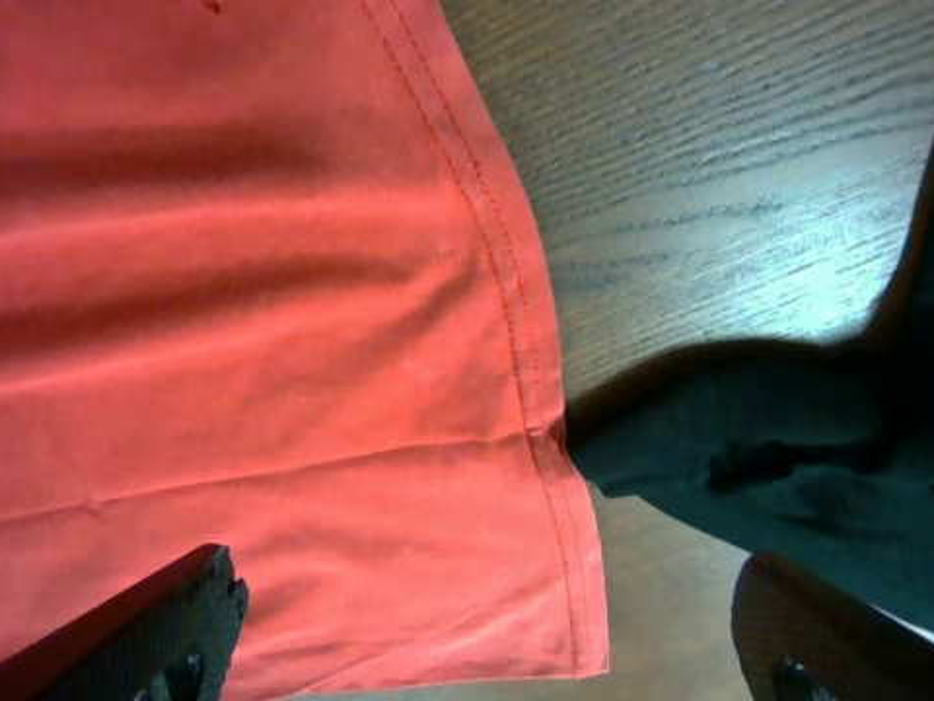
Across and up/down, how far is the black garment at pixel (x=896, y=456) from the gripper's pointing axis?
Right 12.3 centimetres; down 3.7 centimetres
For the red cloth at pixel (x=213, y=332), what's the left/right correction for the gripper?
Left 8.2 centimetres
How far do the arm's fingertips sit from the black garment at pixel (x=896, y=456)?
~15.6 centimetres
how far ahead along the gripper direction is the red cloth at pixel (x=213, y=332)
~10.0 centimetres
